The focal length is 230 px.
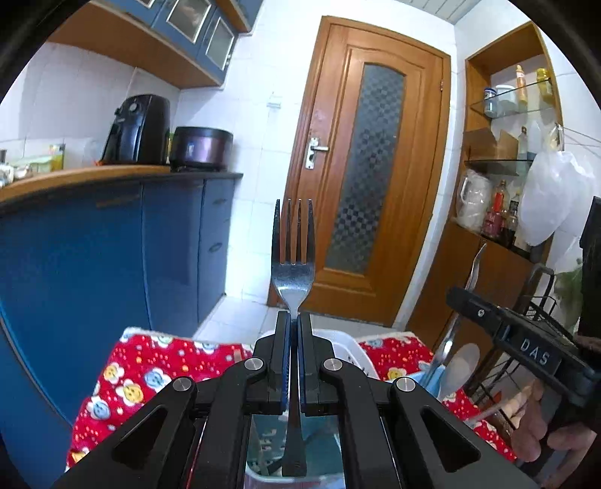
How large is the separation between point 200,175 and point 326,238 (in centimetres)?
79.0

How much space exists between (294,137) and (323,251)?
26.46 inches

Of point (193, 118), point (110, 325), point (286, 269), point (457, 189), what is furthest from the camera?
point (193, 118)

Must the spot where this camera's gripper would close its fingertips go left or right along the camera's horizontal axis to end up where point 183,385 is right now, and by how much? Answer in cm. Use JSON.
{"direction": "left", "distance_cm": 3.7}

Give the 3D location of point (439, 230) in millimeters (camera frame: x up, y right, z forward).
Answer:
(162, 846, 1178)

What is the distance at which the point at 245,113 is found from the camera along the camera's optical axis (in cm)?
111.6

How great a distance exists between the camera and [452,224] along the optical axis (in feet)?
3.364

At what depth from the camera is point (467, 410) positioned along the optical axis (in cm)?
24.3

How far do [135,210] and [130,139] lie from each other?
12.97 inches

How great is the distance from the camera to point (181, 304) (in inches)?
35.00

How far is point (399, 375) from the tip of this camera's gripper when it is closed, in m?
0.313

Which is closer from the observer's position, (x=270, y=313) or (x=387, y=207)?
(x=387, y=207)

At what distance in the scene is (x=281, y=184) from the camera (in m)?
1.247

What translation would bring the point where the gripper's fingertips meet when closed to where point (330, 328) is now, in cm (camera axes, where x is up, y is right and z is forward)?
(-40.2, 21.5, 124.7)

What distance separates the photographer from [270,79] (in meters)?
1.036

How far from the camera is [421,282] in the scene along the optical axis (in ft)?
4.265

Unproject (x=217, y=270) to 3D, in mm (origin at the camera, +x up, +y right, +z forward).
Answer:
(-70, -444, 1270)

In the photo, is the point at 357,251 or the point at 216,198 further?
the point at 357,251

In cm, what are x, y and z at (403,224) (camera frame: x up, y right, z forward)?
(19.6, 62.8, 124.9)

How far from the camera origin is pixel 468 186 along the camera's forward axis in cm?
90.4

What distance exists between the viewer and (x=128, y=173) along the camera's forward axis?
0.412 metres

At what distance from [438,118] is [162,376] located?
63.99 inches

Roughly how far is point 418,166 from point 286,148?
76.5 cm

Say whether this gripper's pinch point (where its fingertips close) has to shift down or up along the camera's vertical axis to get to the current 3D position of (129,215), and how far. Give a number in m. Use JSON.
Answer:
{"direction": "up", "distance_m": 0.143}

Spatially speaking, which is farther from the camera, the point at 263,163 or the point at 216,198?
the point at 263,163

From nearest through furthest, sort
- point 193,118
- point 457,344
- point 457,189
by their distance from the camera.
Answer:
point 457,344 < point 457,189 < point 193,118

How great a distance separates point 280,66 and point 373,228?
111.4cm
